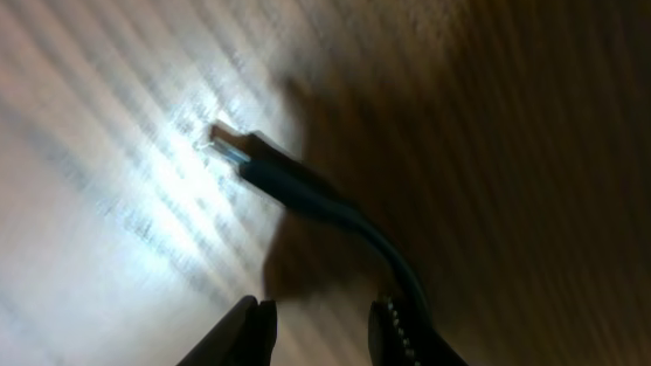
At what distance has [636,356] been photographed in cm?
10.5

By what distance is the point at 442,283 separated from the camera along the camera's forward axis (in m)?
0.098

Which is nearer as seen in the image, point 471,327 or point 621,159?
point 621,159

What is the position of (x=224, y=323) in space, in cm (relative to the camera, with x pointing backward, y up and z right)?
(-7.6, -2.8, -2.0)

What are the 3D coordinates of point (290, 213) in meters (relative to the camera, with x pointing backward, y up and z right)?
(-0.091, -0.007, -0.008)

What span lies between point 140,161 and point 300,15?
4.9cm

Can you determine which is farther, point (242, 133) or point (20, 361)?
point (20, 361)

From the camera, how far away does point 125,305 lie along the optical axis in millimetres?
107

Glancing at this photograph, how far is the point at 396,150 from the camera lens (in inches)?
3.29

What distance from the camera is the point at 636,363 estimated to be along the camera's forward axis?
10.6cm

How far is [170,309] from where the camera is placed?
0.106 metres

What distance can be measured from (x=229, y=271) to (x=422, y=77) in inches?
2.65

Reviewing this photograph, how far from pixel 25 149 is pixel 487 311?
0.122 m

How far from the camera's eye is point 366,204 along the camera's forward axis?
8.9 cm

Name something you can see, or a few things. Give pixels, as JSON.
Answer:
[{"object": "thin black cable", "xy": [296, 190]}]

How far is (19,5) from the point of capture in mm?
75

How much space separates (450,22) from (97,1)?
2.72 inches
